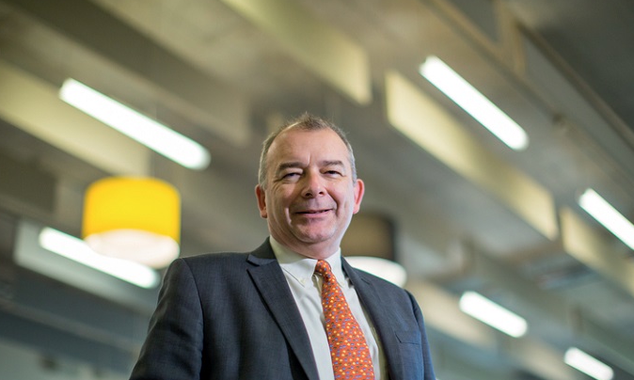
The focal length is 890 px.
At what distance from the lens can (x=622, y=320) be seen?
1235 cm

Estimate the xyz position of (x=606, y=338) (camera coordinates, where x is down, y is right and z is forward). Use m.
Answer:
(1.88, 3.68, 11.30)

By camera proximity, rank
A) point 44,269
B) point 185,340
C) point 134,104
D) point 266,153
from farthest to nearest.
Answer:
point 44,269 → point 134,104 → point 266,153 → point 185,340

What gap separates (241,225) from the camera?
7.46 m

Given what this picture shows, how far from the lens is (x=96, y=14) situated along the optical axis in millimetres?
5062

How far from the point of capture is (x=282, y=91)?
6.69 meters

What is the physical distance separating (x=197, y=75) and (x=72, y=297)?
15.1 feet

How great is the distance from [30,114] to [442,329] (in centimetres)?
554

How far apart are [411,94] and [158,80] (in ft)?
5.40

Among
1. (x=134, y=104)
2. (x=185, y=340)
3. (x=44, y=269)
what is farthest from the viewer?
(x=44, y=269)

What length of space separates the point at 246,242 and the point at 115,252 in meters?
3.59

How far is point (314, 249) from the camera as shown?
1.72m

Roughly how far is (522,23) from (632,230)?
2.64 metres

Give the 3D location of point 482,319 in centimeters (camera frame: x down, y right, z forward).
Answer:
(143, 182, 980)

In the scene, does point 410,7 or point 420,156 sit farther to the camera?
point 420,156

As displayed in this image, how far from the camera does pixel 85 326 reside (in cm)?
978

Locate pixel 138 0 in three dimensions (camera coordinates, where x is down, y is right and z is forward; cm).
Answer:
(-122, -115, 574)

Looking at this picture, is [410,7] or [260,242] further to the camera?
[260,242]

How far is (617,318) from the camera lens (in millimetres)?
12252

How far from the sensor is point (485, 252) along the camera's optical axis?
9.56m

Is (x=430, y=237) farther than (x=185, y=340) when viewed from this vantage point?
Yes

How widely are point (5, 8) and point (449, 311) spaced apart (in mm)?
6007

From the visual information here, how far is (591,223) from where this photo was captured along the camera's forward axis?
9.40 meters
